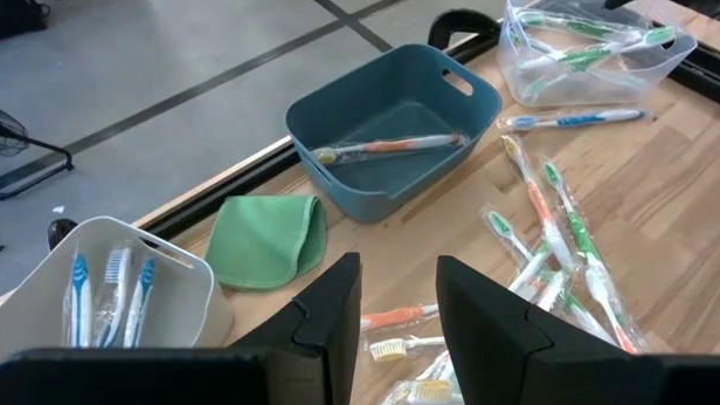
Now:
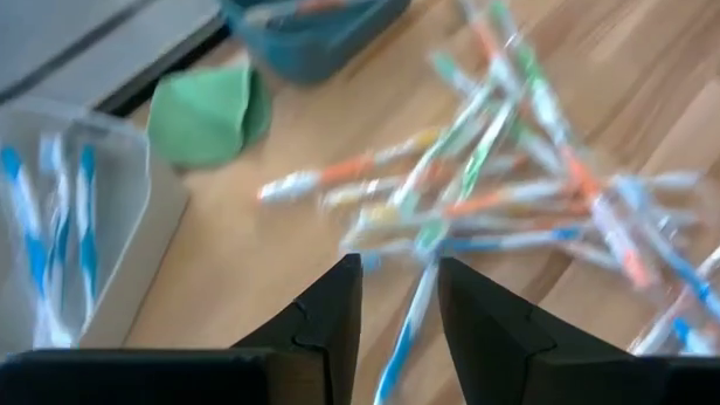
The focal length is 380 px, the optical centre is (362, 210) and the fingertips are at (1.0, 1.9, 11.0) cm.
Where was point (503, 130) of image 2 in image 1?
[557, 304]
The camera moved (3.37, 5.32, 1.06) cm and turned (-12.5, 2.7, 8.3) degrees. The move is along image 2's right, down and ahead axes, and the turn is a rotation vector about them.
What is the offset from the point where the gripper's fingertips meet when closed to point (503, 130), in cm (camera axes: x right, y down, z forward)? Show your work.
Same point in image 1: (557, 304)
Lens distortion: small
Without the rotation = (557, 304) rotated by (12.5, -2.7, -8.3) degrees = (536, 192)
Disparity in y = 192 - 130 = 62 px
Pixels from centre = 192 - 210 = -18 px
Depth = (focal length * move down - pixels from centre * move ahead) / disparity = (380 * 5.32 - (-18) * 1.06) / 62 = (2021.6 - (-19.08)) / 62 = 2040.68 / 62 = 32.9 cm
Right of the camera = (x - centre x) * depth / focal length = (503 - 362) * 32.9 / 380 = 12.2 cm
Down from the camera = (y - centre y) * depth / focal length = (130 - 210) * 32.9 / 380 = -6.9 cm
From the fingertips = (right, down, depth) - fingertips = (12.2, -6.9, 32.9) - (1.0, 1.9, 11.0) = (11.2, -8.8, 21.9) cm
Between the fingers? no
